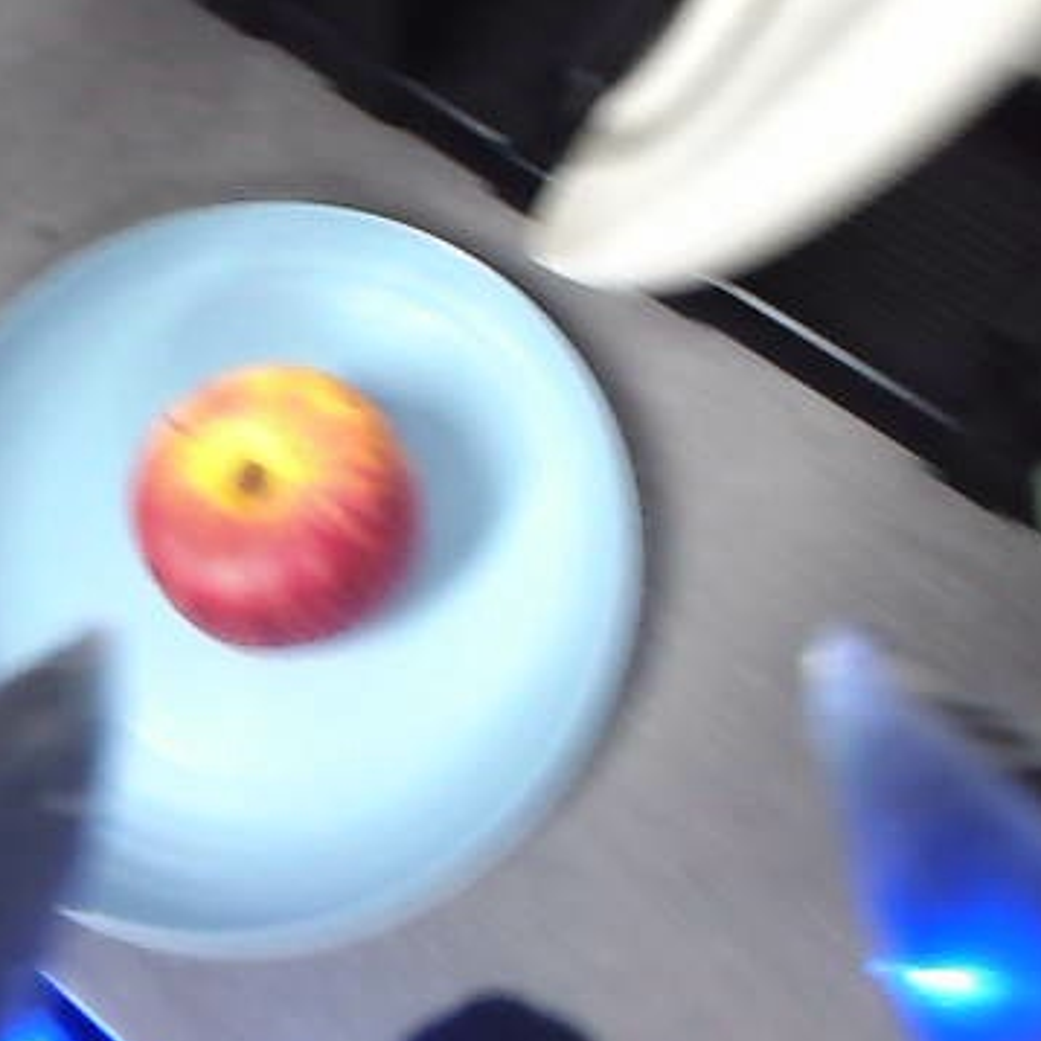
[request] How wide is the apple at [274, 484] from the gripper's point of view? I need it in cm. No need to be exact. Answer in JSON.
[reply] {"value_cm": 7}
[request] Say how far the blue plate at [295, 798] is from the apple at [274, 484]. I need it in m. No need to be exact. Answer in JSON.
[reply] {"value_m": 0.09}
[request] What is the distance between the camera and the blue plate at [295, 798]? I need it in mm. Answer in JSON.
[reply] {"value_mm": 345}
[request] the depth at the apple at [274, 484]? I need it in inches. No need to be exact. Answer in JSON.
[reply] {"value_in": 12}
